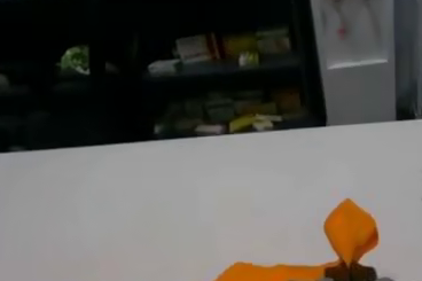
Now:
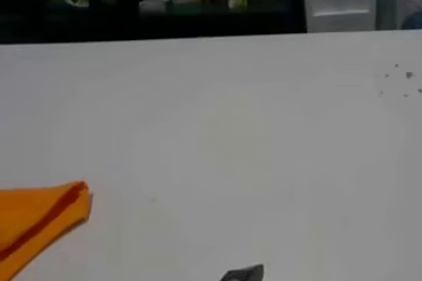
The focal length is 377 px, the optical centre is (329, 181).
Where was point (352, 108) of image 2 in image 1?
[400, 266]
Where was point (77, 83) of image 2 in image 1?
[33, 216]
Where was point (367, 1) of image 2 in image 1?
[385, 51]
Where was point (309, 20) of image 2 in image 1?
[323, 75]
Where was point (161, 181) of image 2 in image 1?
out of view
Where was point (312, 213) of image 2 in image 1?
out of view
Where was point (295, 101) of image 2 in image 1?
[315, 252]
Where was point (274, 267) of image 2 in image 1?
out of view
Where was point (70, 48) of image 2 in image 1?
[39, 158]
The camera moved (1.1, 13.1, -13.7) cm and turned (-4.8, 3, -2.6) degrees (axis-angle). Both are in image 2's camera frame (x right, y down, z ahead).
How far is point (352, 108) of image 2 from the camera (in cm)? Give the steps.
In image 1: (400, 266)
Lens distortion: small
Without the rotation = (400, 266) rotated by (4.8, -3, 2.6) degrees = (376, 235)
Disparity in y = 235 − 108 = 127 px
Pixels from centre = 235 − 181 = 54 px
Depth = (focal length × move down − pixels from centre × move ahead) / disparity = (377 × 13.1 − 54 × (-13.7)) / 127 = (4938.7 − (-739.8)) / 127 = 5678.5 / 127 = 44.7 cm
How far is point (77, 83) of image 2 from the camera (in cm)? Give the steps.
In image 1: (33, 216)
Lens distortion: small
Without the rotation = (33, 216) rotated by (4.8, -3, 2.6) degrees = (0, 171)
Disparity in y = 171 − 83 = 88 px
Pixels from centre = 171 − 181 = -10 px
Depth = (focal length × move down − pixels from centre × move ahead) / disparity = (377 × 13.1 − (-10) × (-13.7)) / 88 = (4938.7 − 137) / 88 = 4801.7 / 88 = 54.6 cm
